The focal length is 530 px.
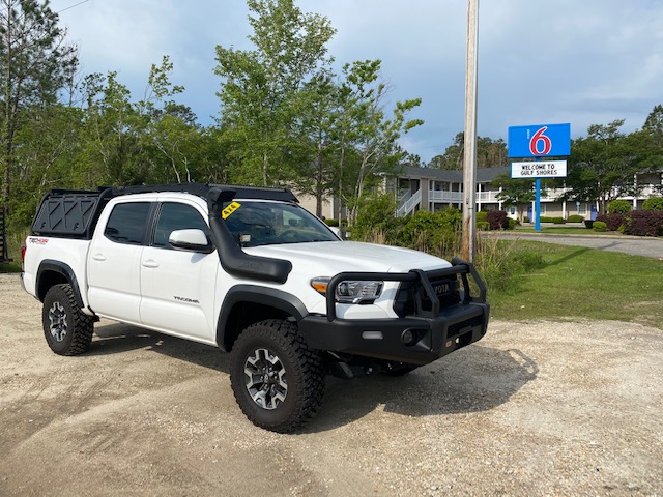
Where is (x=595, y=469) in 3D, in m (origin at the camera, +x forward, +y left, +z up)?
(3.36, -1.67, -1.41)

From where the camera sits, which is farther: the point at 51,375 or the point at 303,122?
the point at 303,122

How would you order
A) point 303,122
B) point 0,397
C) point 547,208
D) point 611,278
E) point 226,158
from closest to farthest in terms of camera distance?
point 0,397 → point 611,278 → point 303,122 → point 226,158 → point 547,208

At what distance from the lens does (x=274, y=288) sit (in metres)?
3.85

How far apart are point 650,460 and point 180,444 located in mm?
3171

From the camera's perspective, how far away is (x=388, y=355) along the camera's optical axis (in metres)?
3.59

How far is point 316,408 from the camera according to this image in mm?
3822

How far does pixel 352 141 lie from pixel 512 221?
64.8 feet

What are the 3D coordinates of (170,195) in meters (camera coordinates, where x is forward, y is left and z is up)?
(5.00, 1.52, 0.50)

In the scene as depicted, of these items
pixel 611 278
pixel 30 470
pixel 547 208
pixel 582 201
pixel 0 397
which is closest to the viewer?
pixel 30 470

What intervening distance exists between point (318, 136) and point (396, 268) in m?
19.5

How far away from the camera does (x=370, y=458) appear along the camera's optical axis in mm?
3557

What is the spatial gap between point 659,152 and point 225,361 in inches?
1923

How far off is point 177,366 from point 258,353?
201 centimetres

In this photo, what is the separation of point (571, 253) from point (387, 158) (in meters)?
9.13

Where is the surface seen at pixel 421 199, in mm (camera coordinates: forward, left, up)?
(50531, -8553, 4697)

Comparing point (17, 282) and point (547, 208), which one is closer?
point (17, 282)

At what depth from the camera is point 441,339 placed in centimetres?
360

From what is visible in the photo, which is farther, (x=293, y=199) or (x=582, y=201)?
(x=582, y=201)

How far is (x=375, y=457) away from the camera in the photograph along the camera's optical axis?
357 cm

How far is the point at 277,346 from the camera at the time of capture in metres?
3.80

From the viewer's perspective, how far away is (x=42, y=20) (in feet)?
84.2

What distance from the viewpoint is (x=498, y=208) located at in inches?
2653
